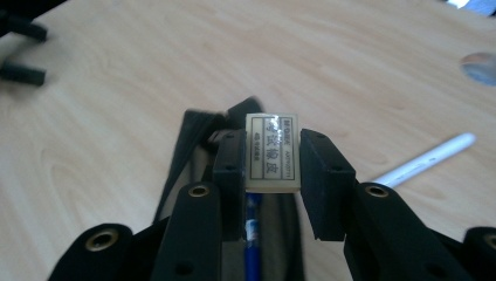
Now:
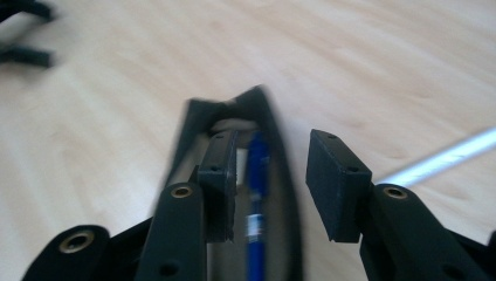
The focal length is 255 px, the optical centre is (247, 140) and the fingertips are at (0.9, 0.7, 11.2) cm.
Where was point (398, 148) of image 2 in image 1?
[379, 154]
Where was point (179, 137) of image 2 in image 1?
[179, 146]
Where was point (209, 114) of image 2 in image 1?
[207, 124]
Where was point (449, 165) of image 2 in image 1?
[424, 167]
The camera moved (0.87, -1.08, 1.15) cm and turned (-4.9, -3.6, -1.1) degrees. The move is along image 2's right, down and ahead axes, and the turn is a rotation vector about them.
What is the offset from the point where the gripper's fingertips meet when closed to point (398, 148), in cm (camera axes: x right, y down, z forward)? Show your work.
Same point in image 1: (379, 154)
Lens distortion: small
With the camera's turn undone = (379, 154) rotated by (4.9, 3.6, 1.1) degrees = (400, 135)
Shift in y = 135 - 148 = -13 px
Pixels from centre = 135 - 140 = -5 px
Depth = (focal length * move down - pixels from centre * move ahead) / shift = (255 * (-1.08) - (-5) * 1.15) / (-13) = (-275.4 - (-5.75)) / (-13) = -269.65 / (-13) = 20.7 cm
Right of the camera = (x - centre x) * depth / focal length = (398 - 247) * 20.7 / 255 = 12.3 cm
Down from the camera = (y - centre y) * depth / focal length = (148 - 140) * 20.7 / 255 = 0.6 cm
Offset = (right, down, depth) - fingertips = (12.3, 0.6, 20.7) - (0.9, 0.7, 11.2) = (11.4, -0.1, 9.5) cm
If I closed now, would that point be between the fingertips? no
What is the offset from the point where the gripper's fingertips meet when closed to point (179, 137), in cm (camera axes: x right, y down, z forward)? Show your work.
Same point in image 1: (179, 146)
Lens distortion: small
With the camera's turn undone = (179, 146) rotated by (4.9, 3.6, 1.1) degrees = (196, 123)
Shift in x = 196 - 179 = 17 px
Pixels from centre = 196 - 247 = -51 px
Depth = (focal length * move right - pixels from centre * move ahead) / shift = (255 * 0.87 - (-51) * 1.15) / 17 = (221.85 - (-58.65)) / 17 = 280.5 / 17 = 16.5 cm
Right of the camera = (x - centre x) * depth / focal length = (179 - 247) * 16.5 / 255 = -4.4 cm
Down from the camera = (y - centre y) * depth / focal length = (137 - 140) * 16.5 / 255 = -0.2 cm
Offset = (right, down, depth) - fingertips = (-4.4, -0.2, 16.5) - (0.9, 0.7, 11.2) = (-5.3, -0.9, 5.3) cm
If I closed now, would that point be between the fingertips? no
